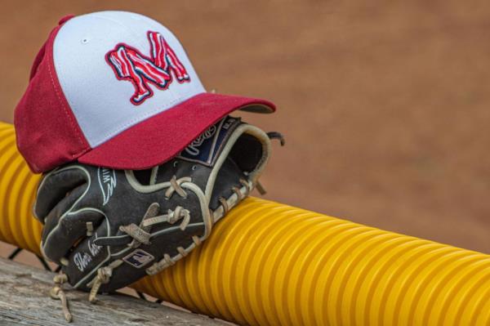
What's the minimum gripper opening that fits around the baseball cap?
0.15 m
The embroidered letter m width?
0.08 m
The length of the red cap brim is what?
0.19 m
